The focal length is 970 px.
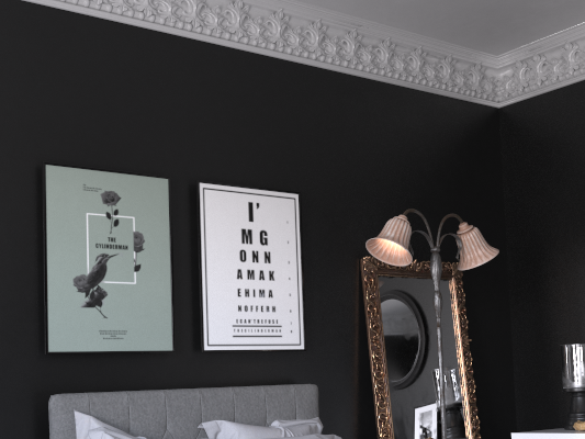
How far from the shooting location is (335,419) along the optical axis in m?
6.59

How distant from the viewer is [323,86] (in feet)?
23.0

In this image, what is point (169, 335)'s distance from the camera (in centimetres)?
593

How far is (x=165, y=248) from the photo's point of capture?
6011 mm

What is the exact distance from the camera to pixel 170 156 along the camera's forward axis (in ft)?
20.3

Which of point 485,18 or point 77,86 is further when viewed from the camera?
point 485,18

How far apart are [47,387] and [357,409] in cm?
220

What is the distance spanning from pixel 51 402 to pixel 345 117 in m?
2.95

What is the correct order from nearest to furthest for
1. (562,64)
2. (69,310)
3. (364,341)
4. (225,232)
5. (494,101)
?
(69,310) < (225,232) < (364,341) < (562,64) < (494,101)

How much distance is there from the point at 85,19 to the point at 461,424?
3.79m

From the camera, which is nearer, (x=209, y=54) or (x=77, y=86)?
(x=77, y=86)

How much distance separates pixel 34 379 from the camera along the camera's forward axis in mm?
5472

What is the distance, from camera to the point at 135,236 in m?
5.91

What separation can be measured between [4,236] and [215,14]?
79.7 inches

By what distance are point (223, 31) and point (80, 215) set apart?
162 centimetres

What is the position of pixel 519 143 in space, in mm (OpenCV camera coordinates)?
(1843, -623, 7840)

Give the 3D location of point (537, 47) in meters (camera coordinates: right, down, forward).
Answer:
(1.93, -1.36, 7.65)

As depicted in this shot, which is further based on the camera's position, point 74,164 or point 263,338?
point 263,338

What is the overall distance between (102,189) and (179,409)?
1361mm

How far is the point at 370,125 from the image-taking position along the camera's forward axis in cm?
720

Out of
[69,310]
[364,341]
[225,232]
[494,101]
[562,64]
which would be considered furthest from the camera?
[494,101]

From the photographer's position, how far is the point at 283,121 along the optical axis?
6.75m

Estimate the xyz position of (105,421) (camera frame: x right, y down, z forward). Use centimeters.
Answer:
(-103, 113, 547)
